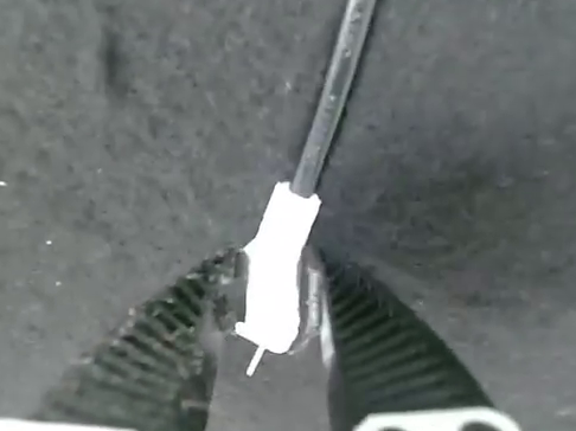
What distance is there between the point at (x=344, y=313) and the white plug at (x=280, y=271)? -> 2.1 cm
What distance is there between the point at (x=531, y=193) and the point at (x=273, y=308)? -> 6.2 cm
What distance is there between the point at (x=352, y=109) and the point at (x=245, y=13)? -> 2.5 cm
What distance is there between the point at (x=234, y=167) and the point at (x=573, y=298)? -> 8.2 cm
